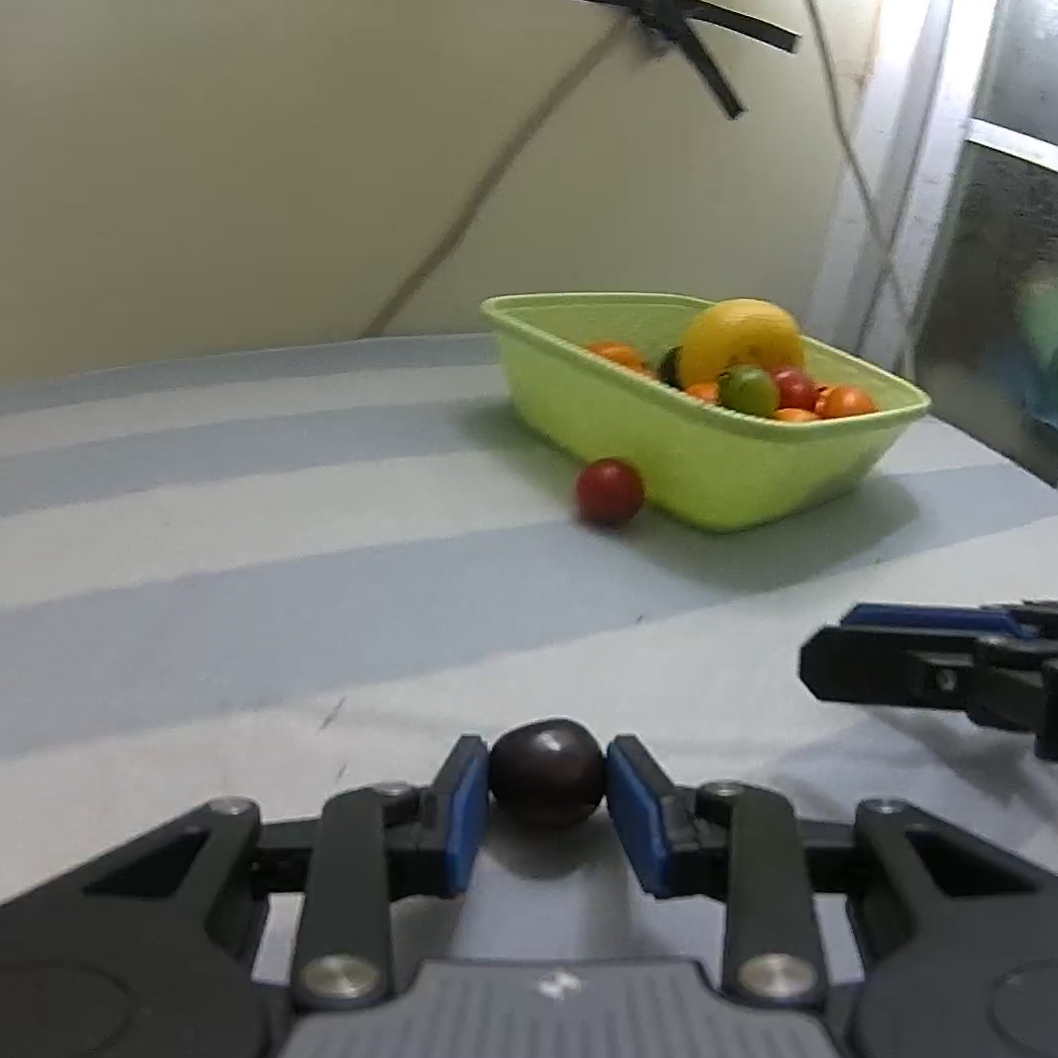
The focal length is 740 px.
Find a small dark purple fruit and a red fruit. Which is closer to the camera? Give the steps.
Small dark purple fruit: at (546, 773), depth ≈ 14.3 cm
Red fruit: at (609, 490), depth ≈ 27.2 cm
Depths: 14.3 < 27.2
Answer: small dark purple fruit
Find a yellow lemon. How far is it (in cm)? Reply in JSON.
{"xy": [739, 338], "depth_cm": 34.4}
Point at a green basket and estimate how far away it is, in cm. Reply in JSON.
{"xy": [739, 476], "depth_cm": 26.2}
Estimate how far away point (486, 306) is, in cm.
32.7
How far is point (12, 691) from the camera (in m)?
0.16
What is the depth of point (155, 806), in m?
0.15
